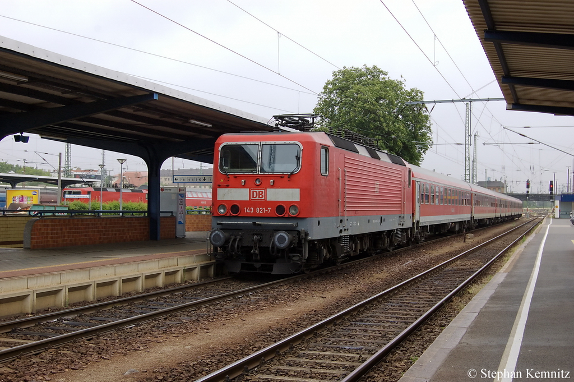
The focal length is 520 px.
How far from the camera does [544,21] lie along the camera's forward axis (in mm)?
7688

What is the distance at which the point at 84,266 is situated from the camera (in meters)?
11.2

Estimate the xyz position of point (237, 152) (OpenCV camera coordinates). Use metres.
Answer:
(-1.19, -0.93, 12.54)

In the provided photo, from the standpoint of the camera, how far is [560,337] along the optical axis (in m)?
6.69

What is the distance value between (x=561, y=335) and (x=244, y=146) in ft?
25.9

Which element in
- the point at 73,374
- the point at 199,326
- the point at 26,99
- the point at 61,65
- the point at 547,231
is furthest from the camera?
the point at 547,231

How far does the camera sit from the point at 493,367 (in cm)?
553

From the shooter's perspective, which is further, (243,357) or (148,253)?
(148,253)

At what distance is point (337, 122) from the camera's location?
122ft

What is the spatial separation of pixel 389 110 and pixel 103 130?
24872 mm

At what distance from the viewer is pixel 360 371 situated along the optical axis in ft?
18.5

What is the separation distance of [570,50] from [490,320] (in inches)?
168

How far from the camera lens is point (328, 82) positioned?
129ft

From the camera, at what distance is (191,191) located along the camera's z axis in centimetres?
5478

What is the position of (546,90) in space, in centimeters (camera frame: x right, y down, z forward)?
(575, -222, 1155)

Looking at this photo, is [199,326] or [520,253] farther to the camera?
[520,253]

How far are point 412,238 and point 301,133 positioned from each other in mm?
11404

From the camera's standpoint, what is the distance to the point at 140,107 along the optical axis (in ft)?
45.1

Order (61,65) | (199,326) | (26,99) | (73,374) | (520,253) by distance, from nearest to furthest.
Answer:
(73,374) → (199,326) → (61,65) → (26,99) → (520,253)

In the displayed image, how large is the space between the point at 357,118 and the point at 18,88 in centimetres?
2686

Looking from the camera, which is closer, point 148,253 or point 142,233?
point 148,253

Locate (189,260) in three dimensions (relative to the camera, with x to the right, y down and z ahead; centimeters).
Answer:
(-240, 172, 1290)

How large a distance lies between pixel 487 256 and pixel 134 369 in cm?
1607
